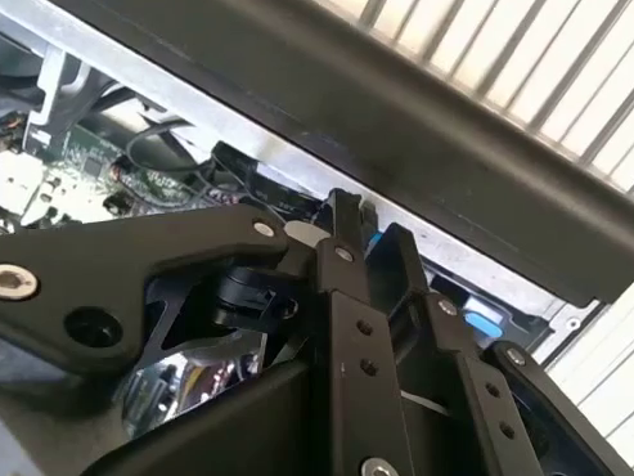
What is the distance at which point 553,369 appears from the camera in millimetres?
368

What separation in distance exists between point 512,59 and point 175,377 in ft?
1.08

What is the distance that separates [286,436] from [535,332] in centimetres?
14.1

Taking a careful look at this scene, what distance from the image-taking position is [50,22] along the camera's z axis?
0.537 ft

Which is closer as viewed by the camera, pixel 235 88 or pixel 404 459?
pixel 404 459

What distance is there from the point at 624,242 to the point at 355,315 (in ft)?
0.36

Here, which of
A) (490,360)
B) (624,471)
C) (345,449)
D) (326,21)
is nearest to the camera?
(345,449)

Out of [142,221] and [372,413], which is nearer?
[372,413]

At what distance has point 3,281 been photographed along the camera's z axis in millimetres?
71

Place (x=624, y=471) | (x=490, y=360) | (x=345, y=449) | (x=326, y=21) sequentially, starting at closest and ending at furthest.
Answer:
(x=345, y=449)
(x=624, y=471)
(x=490, y=360)
(x=326, y=21)

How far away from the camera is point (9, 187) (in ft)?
1.20

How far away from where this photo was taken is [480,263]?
169 millimetres

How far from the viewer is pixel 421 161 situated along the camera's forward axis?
0.16 m

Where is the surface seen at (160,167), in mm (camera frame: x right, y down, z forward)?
(-104, -46, 346)

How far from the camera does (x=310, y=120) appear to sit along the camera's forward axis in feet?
0.52

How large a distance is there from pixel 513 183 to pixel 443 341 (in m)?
0.07

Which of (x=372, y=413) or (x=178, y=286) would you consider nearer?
(x=372, y=413)

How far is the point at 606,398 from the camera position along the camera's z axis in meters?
0.37

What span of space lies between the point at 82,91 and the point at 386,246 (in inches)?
5.29

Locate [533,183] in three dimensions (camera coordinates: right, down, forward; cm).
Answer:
(6.9, -1.7, 15.8)

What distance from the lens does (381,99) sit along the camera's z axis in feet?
0.51

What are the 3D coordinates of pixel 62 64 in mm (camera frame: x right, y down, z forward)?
(-84, -57, 175)

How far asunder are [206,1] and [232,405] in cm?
12.2
